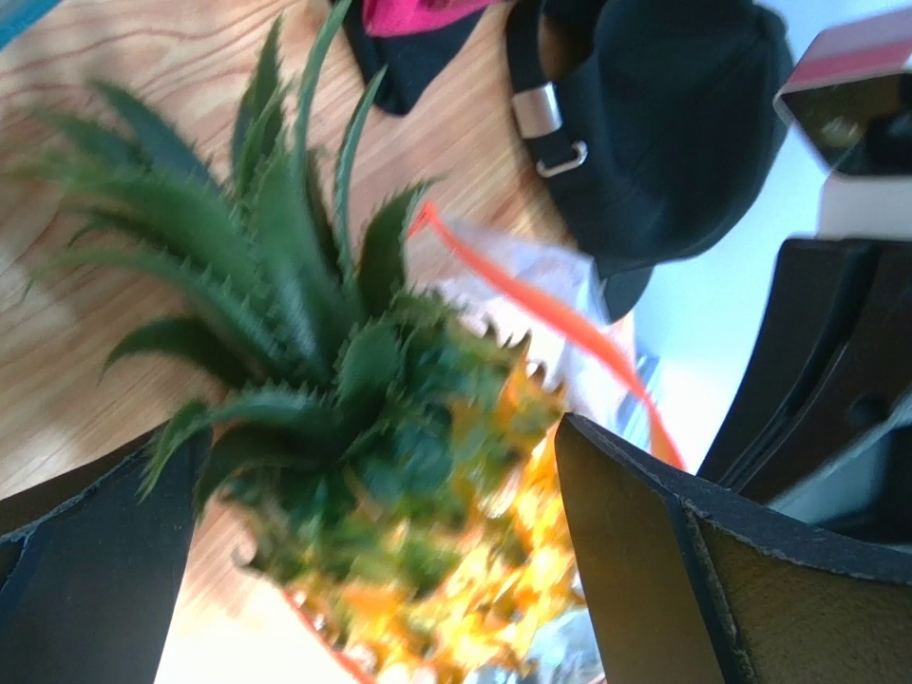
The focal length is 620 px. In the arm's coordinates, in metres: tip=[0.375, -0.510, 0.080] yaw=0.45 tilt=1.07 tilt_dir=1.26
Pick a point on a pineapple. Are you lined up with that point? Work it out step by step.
Pineapple: pixel (383, 456)
Where the gripper would land if it went straight down: (382, 426)
Gap right in the picture ≈ -0.017 m
Gap up in the picture ≈ 0.000 m
Picture right, in the arm's axes = (cos(yaw), sin(yaw)) = (cos(0.45), sin(0.45)) = (0.900, 0.435)
Picture up, in the arm's axes = (-sin(yaw), cos(yaw)) = (-0.435, 0.900)
Move = gap right × picture right + gap up × picture up = -0.017 × (0.900, 0.435) + 0.000 × (-0.435, 0.900) = (-0.015, -0.007) m
New position = tip + move = (0.375, -0.510) + (-0.015, -0.007) = (0.360, -0.517) m
Length of the move = √((-0.015)² + (-0.007)²) = 0.017 m
Lined up (within 0.02 m)? 0.017 < 0.02, so yes
